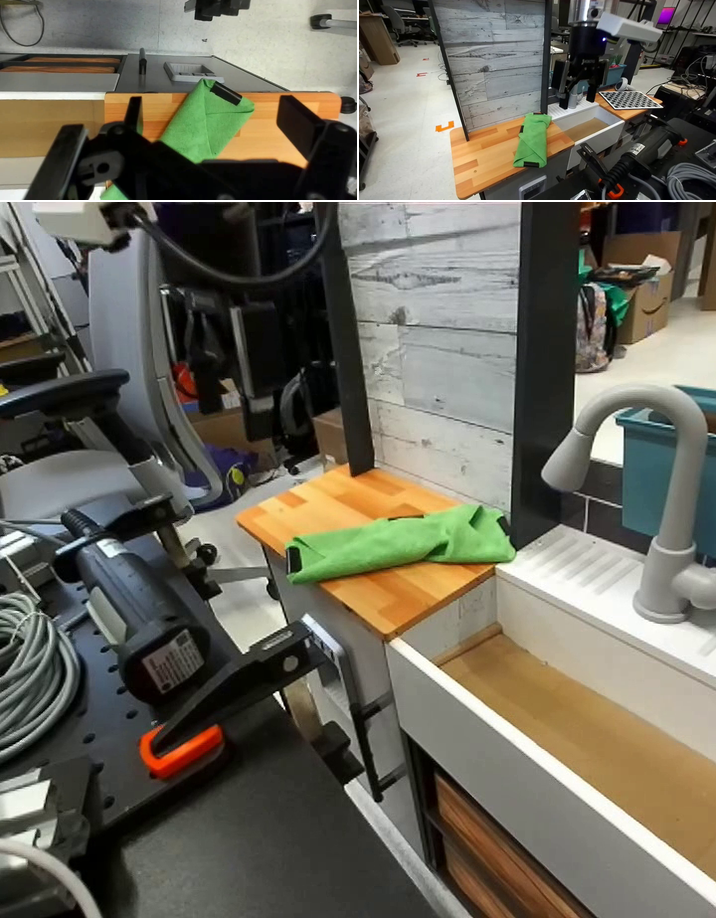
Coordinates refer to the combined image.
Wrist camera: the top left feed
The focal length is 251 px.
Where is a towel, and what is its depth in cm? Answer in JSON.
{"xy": [203, 122], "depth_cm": 38.3}
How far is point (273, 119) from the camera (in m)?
0.42
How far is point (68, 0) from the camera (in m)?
0.89
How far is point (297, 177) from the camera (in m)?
0.09
